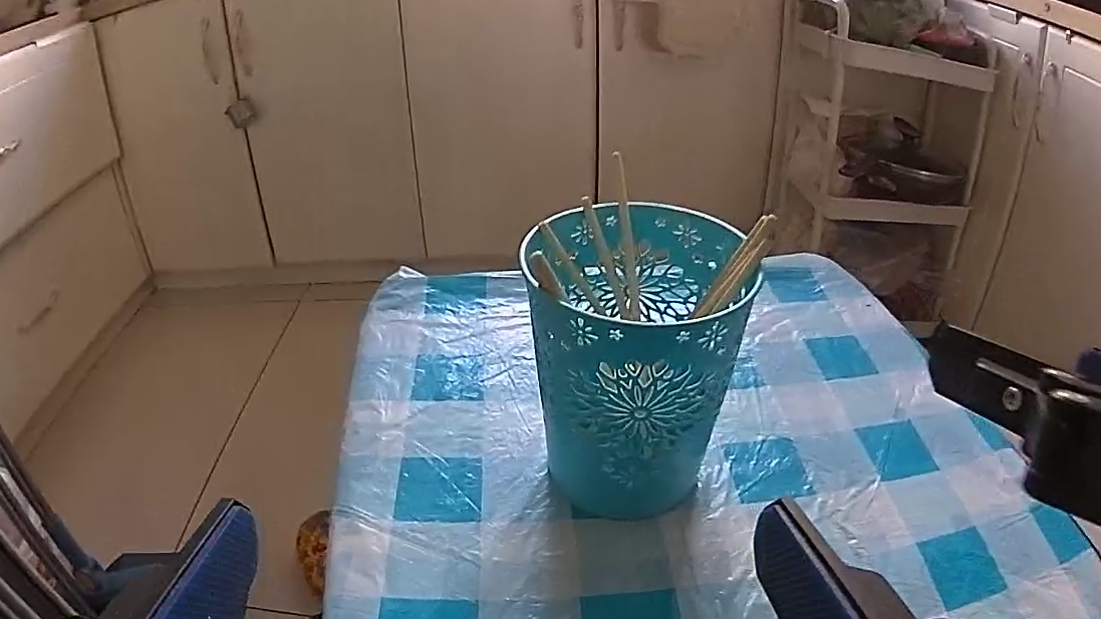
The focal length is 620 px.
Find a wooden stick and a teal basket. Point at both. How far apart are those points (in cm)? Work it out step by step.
Wooden stick: at (626, 233), depth ~ 36.1 cm
Teal basket: at (632, 396), depth ~ 29.6 cm
Offset in the image plane ~ 9.1 cm
Depth offset = 36.1 - 29.6 = 6.5 cm
Total distance = sqrt(offset in the image plane**2 + depth offset**2) = sqrt(9.1**2 + 6.5**2) = 11.2 cm
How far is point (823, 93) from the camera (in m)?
0.933
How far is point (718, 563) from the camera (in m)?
0.331
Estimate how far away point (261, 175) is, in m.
1.252
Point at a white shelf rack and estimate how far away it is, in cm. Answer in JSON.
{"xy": [833, 43], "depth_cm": 82.3}
